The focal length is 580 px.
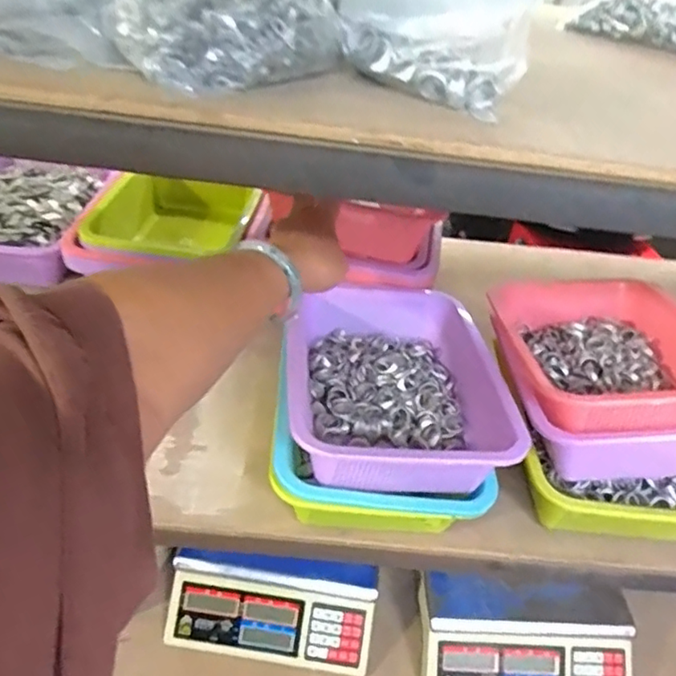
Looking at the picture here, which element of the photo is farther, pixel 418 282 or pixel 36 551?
pixel 418 282

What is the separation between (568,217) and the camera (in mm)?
324

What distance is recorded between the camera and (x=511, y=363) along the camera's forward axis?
0.572m

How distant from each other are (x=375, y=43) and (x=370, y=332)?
0.342 meters

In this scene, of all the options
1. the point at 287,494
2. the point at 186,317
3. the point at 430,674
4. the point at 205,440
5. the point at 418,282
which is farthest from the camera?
the point at 430,674

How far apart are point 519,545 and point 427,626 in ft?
0.953

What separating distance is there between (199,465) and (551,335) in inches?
16.22

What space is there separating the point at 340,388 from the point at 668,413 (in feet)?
0.947

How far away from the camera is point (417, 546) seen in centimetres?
54.1

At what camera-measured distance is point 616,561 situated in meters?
0.554

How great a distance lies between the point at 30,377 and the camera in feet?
0.691

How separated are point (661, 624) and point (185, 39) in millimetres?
957

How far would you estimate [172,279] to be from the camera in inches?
12.44

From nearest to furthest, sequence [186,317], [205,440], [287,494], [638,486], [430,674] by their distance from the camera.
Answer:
[186,317], [287,494], [638,486], [205,440], [430,674]

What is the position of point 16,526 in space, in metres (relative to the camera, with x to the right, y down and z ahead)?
(-0.103, 0.060, 0.186)

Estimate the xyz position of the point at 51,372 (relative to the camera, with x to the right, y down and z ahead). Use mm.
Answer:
(-105, 13, 214)

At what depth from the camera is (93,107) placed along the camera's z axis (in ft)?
0.915

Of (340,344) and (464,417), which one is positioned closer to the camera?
(464,417)

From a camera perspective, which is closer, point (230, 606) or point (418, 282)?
point (418, 282)

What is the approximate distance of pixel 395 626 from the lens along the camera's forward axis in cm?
83.8

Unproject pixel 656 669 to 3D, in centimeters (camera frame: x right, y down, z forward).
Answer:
(44.2, 46.1, 80.9)

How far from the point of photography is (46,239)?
2.439 feet

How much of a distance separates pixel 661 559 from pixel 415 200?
451mm
